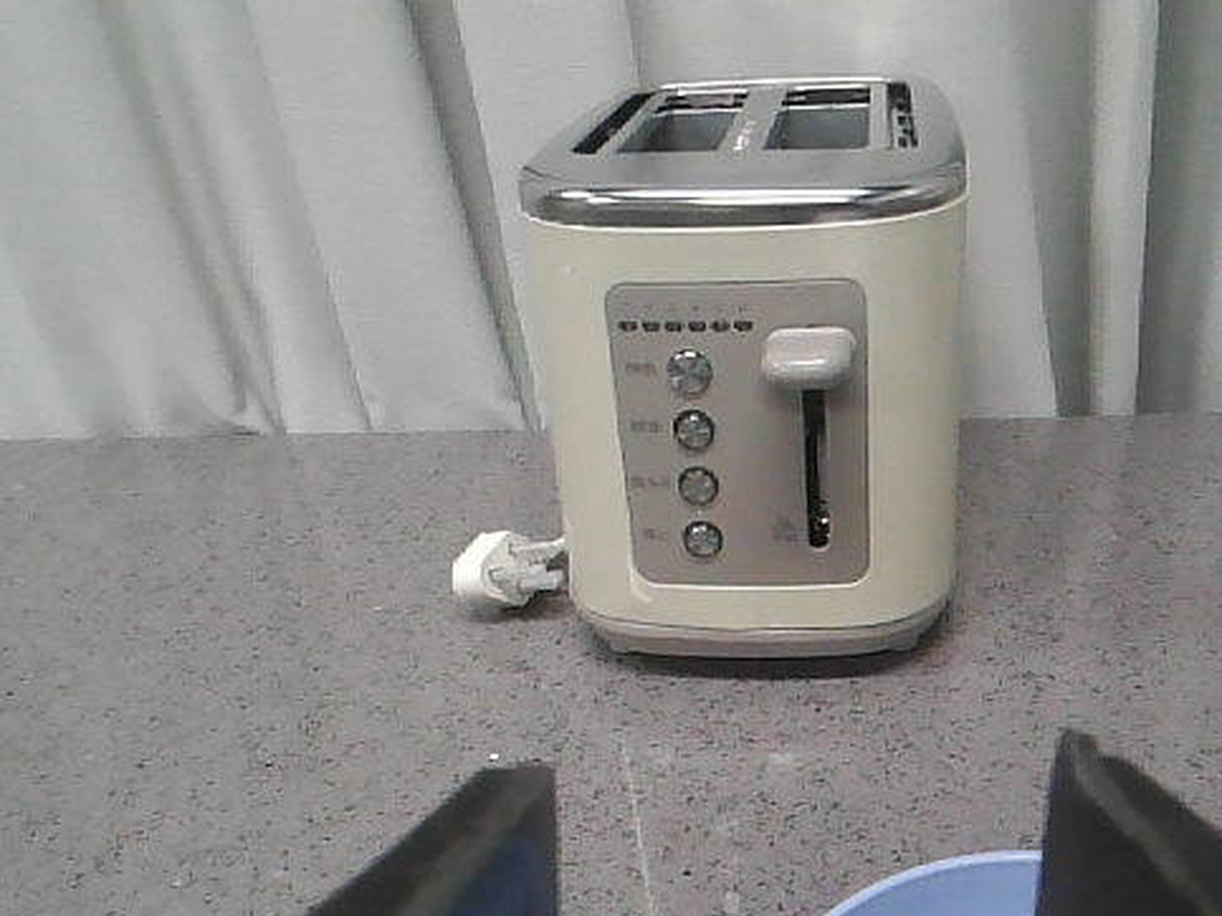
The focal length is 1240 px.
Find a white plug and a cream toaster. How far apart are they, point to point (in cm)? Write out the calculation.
White plug: pixel (499, 570), depth ~ 50.0 cm
Cream toaster: pixel (747, 241), depth ~ 38.1 cm
Gap across the image ~ 14.6 cm
Depth gap = 50.0 - 38.1 = 11.9 cm
Distance = sqrt(gap across the image**2 + depth gap**2) = sqrt(14.6**2 + 11.9**2) = 18.8 cm
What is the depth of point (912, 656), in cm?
47.8
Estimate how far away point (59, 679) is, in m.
0.49
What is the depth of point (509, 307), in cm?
67.0
